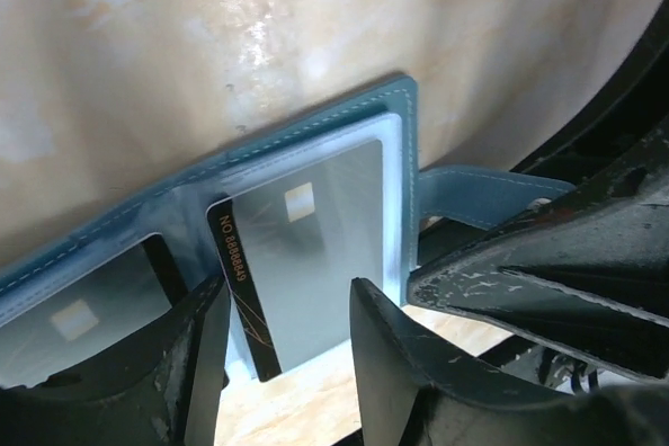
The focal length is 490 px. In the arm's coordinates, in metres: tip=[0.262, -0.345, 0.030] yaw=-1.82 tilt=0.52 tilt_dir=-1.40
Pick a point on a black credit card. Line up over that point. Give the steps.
Black credit card: pixel (308, 239)
Going straight down, the gripper lands at: (277, 279)
Offset right in the image: about 0.011 m
Offset up in the image: about 0.012 m
Image right, in the arm's axes = (cos(yaw), sin(yaw)) = (cos(-1.82), sin(-1.82)) = (-0.247, -0.969)
Image up, in the arm's axes = (-sin(yaw), cos(yaw)) = (0.969, -0.247)
Move = offset right * image right + offset up * image up = 0.011 * (-0.247, -0.969) + 0.012 * (0.969, -0.247) = (0.009, -0.014) m
New position = tip + move = (0.262, -0.345) + (0.009, -0.014) = (0.271, -0.359) m
Length of the move = sqrt(0.009^2 + (-0.014)^2) = 0.017 m
Already lined up (within 0.02 m)? 0.017 < 0.02, so yes
